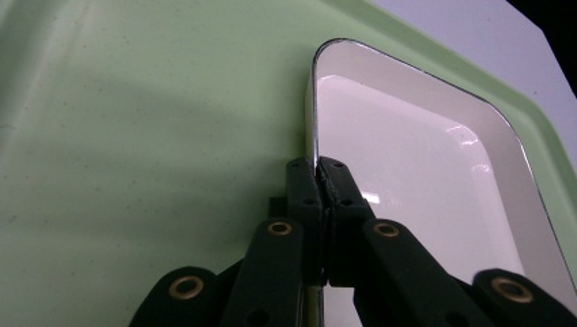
[INFO] distance from camera to point <331, 139>: 14.0 centimeters.
[INFO] measured depth of the dish at <423, 169>: 17.0 centimeters.
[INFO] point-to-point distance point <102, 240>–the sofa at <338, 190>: No sofa in this image.
[INFO] tray position in the image: <138, 136>
